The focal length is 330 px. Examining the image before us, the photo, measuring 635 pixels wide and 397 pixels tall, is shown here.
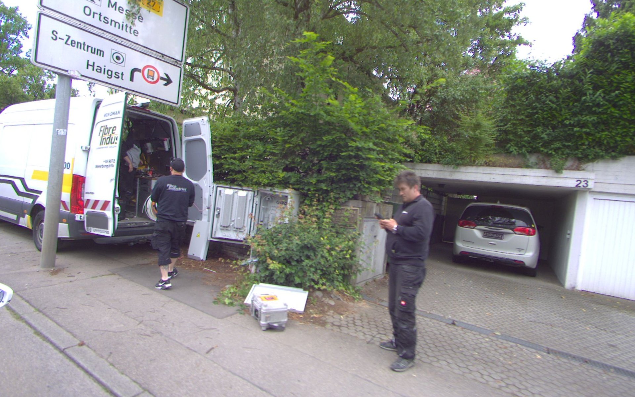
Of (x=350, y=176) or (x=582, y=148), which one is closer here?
(x=350, y=176)

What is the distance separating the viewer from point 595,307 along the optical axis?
6010 mm

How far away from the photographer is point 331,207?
16.3 ft

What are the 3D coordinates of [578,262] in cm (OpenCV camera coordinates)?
(575, 117, 724)

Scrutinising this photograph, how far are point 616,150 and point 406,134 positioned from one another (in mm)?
5076

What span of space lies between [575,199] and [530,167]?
1189 millimetres

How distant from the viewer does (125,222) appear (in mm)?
5668

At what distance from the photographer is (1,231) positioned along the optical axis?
6834 mm

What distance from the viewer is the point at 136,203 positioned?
20.9 ft

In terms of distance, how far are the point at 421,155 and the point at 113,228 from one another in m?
7.11

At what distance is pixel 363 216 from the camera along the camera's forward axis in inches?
203

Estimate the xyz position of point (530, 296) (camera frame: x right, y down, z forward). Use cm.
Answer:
(402, 164, 621)

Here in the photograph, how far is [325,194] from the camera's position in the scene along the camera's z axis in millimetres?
5252

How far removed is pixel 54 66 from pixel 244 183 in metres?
3.05

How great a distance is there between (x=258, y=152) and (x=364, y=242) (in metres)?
2.32

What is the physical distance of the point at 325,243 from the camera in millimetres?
4487

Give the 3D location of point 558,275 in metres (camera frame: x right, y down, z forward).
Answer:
(6.46, 1.76, 8.81)

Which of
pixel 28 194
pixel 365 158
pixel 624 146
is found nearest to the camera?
pixel 365 158

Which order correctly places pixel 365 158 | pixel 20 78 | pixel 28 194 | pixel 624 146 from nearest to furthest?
pixel 365 158
pixel 28 194
pixel 624 146
pixel 20 78

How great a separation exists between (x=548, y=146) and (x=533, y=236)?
2.03m

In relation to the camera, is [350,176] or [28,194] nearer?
[350,176]

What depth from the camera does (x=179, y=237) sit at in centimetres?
446

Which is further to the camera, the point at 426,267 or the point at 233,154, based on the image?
the point at 233,154
